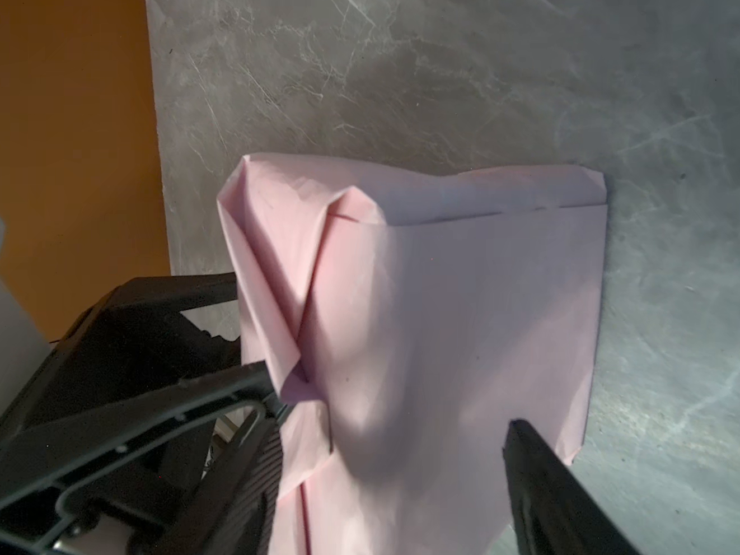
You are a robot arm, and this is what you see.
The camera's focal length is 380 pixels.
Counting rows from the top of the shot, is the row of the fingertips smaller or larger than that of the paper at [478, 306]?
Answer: larger
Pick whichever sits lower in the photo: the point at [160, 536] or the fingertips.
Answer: the point at [160, 536]
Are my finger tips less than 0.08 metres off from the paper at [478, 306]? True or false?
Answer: true
